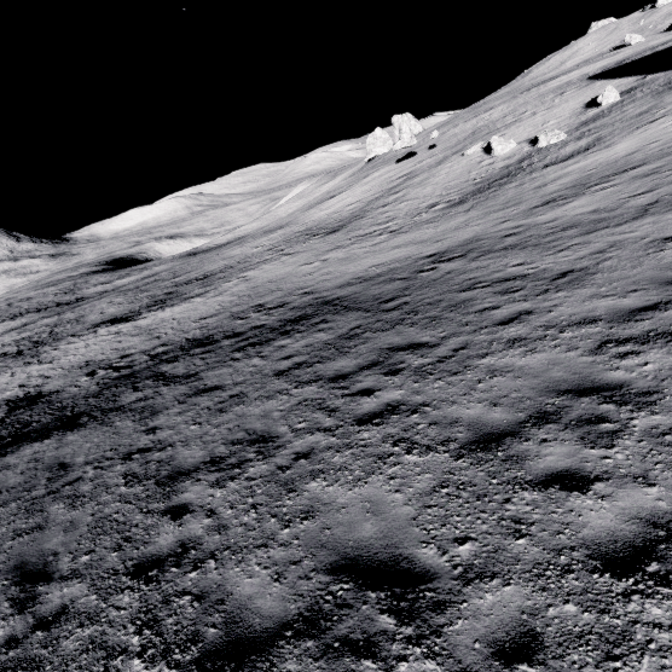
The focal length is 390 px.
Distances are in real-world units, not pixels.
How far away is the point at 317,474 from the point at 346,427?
121 cm

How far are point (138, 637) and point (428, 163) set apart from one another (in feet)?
147

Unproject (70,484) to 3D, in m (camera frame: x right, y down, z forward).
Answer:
(-5.98, 3.33, 8.49)

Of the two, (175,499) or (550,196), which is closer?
(175,499)

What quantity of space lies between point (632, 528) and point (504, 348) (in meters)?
4.29

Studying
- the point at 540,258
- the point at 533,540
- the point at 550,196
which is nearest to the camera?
the point at 533,540

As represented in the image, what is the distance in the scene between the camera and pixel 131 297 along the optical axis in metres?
44.0

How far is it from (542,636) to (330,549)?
2.35 meters

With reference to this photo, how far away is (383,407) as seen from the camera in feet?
24.1

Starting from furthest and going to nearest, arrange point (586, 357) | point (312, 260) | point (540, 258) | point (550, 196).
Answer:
point (312, 260), point (550, 196), point (540, 258), point (586, 357)

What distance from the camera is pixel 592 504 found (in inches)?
168

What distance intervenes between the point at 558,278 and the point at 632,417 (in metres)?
5.68

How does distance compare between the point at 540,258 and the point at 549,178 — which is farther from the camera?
the point at 549,178

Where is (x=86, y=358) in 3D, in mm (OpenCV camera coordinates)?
(-14464, 1295, 21921)

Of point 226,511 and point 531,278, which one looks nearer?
point 226,511

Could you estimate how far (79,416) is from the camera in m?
12.8

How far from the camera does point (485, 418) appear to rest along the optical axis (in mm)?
6119

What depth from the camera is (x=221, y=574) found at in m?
4.93

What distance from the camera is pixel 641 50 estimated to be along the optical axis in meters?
43.0

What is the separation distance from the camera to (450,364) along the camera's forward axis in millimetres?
8016

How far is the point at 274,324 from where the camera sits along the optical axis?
1569 cm

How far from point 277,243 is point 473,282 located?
32.6 m

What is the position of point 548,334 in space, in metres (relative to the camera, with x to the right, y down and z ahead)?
(4.17, -0.03, 7.76)
